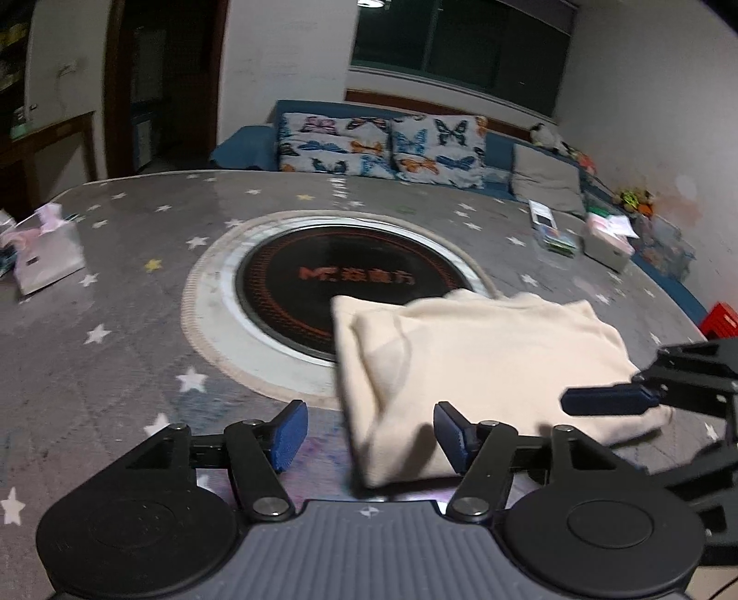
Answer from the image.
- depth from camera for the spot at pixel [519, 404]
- approximately 0.21 metres
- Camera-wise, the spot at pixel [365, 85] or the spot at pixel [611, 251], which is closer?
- the spot at pixel [611, 251]
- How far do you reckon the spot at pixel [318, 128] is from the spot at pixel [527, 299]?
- approximately 1.79 metres
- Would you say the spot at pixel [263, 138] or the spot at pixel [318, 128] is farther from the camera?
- the spot at pixel [318, 128]
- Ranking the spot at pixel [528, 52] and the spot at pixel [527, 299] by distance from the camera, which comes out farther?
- the spot at pixel [528, 52]
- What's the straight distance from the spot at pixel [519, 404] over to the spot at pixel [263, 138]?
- approximately 1.63 metres
